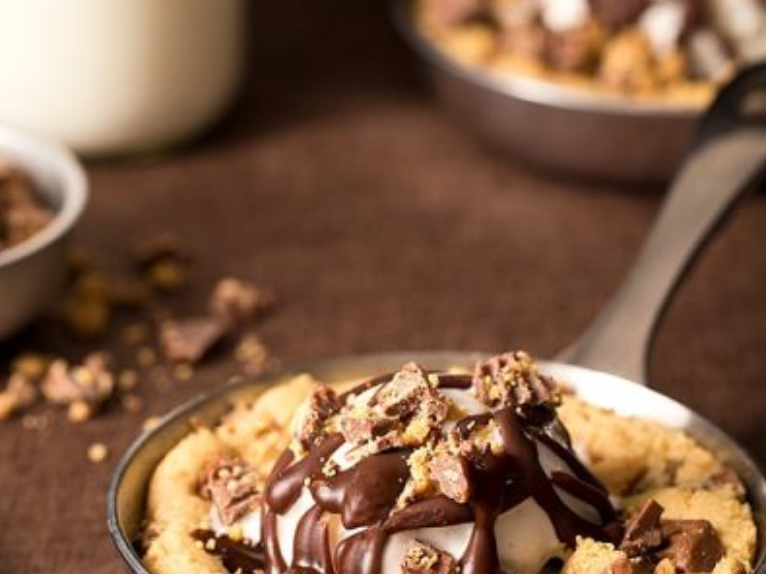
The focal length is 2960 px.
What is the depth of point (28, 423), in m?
0.672
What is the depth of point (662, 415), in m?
0.604
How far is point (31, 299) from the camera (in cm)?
68.8
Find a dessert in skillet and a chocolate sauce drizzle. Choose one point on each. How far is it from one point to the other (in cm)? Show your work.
Dessert in skillet: pixel (446, 516), depth: about 53.7 cm
Chocolate sauce drizzle: pixel (381, 514), depth: about 54.1 cm
Offset in the image plane: about 1.2 cm
Depth offset = 54.1 - 53.7 = 0.4 cm
Straight-line distance = sqrt(offset in the image plane^2 + depth offset^2) = sqrt(1.2^2 + 0.4^2) = 1.3 cm
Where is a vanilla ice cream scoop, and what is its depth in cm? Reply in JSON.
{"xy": [425, 489], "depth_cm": 53.9}
